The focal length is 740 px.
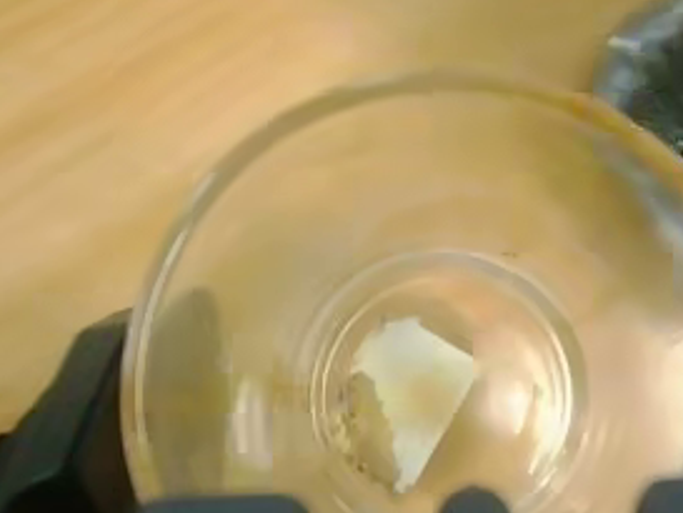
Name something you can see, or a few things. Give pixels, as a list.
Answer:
- clear round glass (459, 306)

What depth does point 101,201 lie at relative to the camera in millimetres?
196

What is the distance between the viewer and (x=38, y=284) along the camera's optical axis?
19.3 cm

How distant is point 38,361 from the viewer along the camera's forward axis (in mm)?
189

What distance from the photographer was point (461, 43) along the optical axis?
0.663ft

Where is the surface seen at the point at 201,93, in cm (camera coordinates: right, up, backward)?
(-3.4, 4.0, -20.1)

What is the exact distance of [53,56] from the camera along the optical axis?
0.203 m

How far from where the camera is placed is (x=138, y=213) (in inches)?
7.69

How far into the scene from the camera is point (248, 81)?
0.201m

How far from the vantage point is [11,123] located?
20.0 centimetres

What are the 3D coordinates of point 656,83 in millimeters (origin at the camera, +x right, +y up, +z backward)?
(75, 41, -173)
